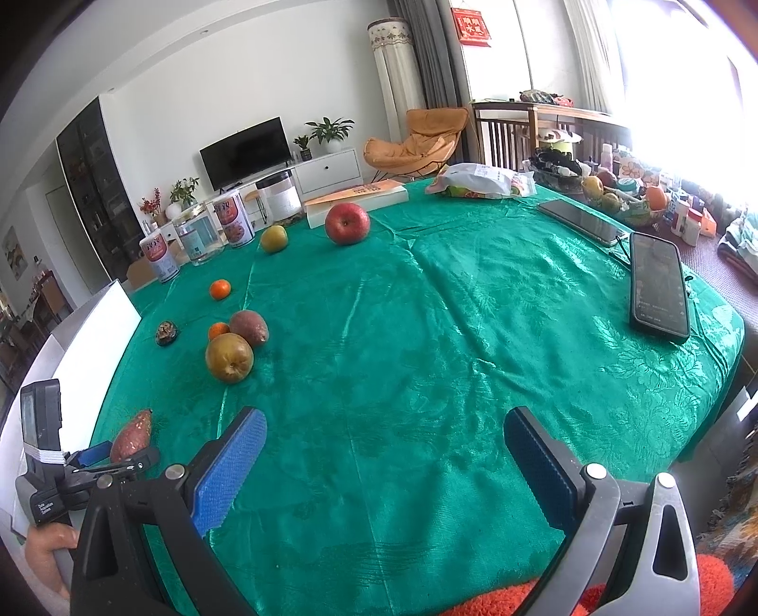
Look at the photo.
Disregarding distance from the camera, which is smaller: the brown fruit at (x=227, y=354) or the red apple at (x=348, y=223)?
brown fruit

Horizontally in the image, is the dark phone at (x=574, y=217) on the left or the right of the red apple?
right

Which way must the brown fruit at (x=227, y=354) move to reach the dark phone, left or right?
right

